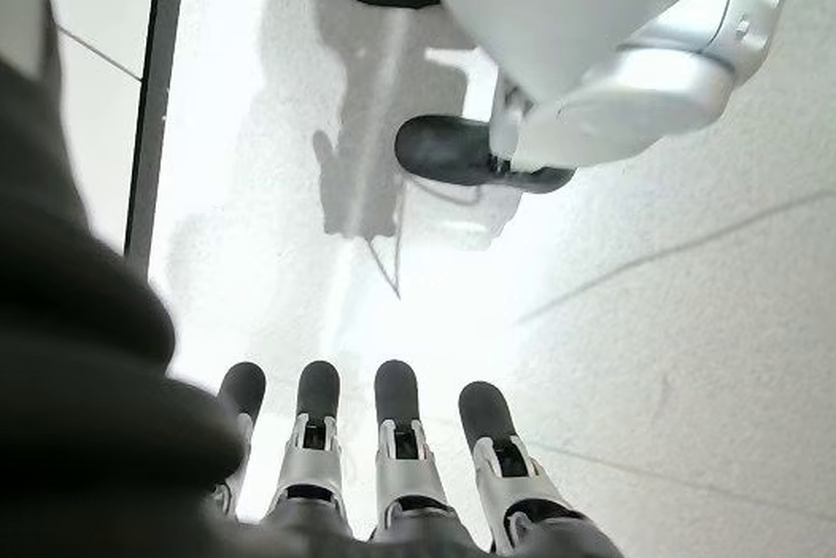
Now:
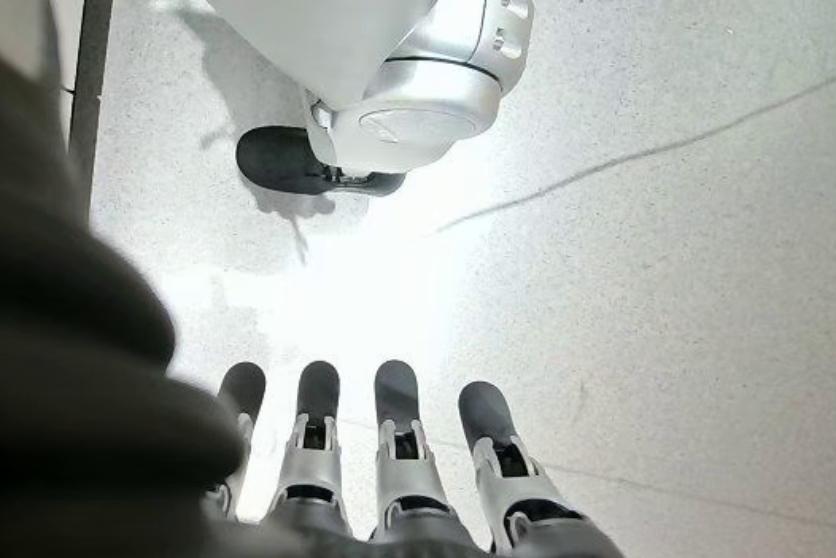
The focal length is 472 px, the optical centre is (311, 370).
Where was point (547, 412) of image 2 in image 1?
[622, 406]
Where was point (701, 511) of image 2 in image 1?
[809, 527]
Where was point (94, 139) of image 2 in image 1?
[160, 129]
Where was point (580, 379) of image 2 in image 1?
[662, 370]
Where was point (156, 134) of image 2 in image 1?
[217, 122]
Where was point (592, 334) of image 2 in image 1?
[676, 320]
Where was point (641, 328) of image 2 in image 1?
[735, 313]
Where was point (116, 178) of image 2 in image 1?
[179, 166]
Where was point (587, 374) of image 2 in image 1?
[670, 364]
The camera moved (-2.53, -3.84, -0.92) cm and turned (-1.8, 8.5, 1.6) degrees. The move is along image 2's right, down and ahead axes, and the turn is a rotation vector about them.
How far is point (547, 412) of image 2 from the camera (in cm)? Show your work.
Same point in image 1: (622, 406)
Lens distortion: small
Without the rotation = (622, 406) rotated by (1.8, -8.5, -1.6) degrees = (530, 382)
Parallax in y = 382 - 412 = -30 px
Pixels from centre = 382 - 370 = 12 px
Depth = (focal length × move down - pixels from centre × move ahead) / parallax = (472 × (-3.84) - 12 × (-0.92)) / (-30) = (-1812.48 - (-11.04)) / (-30) = -1801.44 / (-30) = 60.0 cm
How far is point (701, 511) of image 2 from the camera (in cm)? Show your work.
Same point in image 1: (809, 527)
Lens distortion: too large to triangulate
Depth by eye ≈ 60.8 cm
